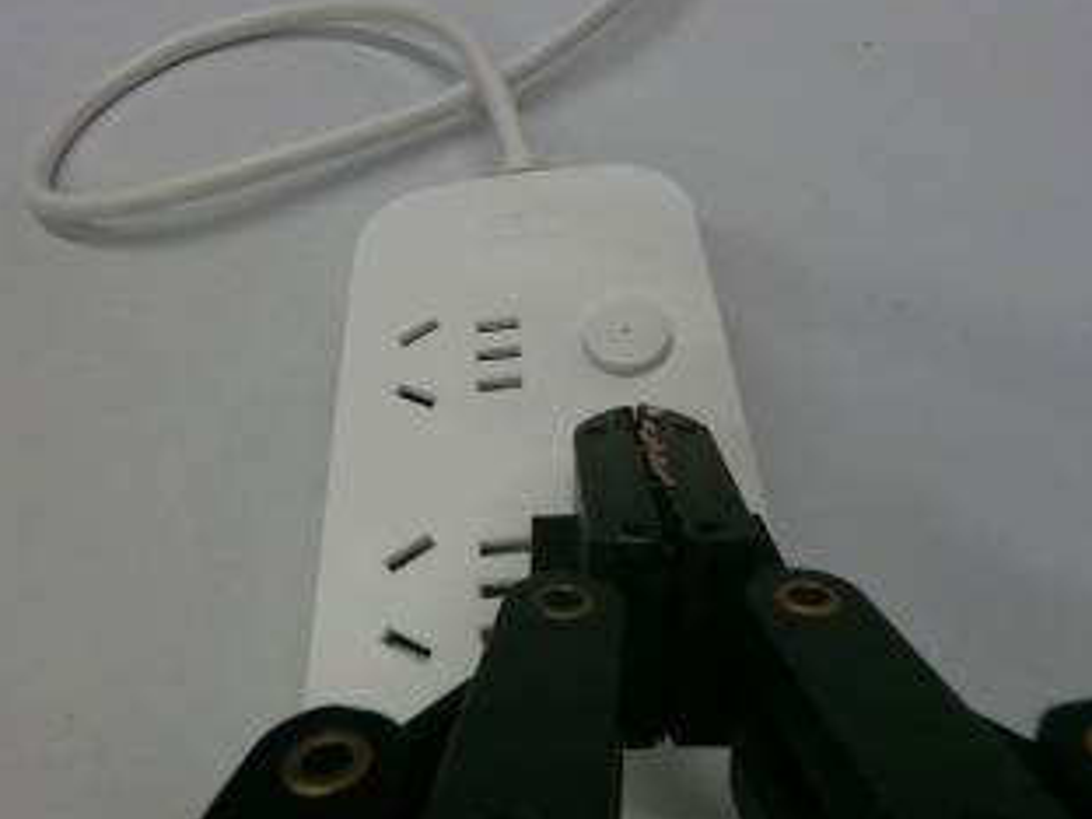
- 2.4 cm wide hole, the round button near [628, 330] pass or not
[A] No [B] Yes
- B
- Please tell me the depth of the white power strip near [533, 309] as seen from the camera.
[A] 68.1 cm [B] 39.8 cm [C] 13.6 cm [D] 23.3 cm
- C
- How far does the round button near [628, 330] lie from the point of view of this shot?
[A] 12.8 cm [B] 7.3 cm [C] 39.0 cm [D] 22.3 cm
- A
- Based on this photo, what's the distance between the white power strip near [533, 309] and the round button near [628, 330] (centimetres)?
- 1.8 cm
